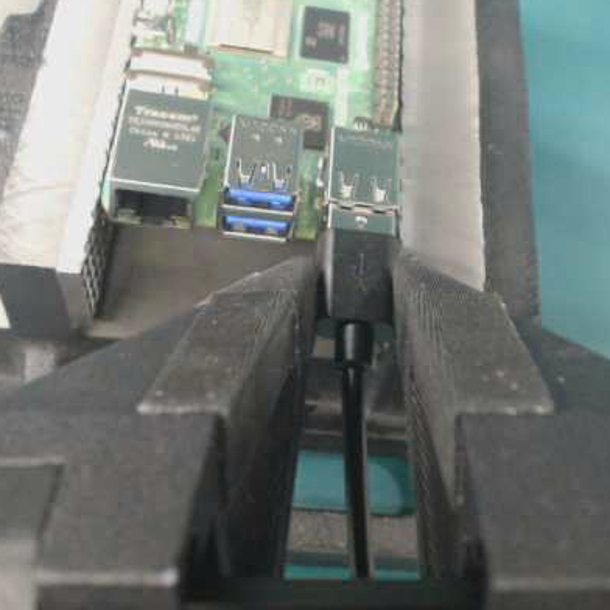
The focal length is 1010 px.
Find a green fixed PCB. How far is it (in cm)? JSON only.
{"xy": [268, 21], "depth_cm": 21.7}
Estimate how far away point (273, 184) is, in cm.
18.0
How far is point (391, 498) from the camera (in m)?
0.22
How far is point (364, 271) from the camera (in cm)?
17.0
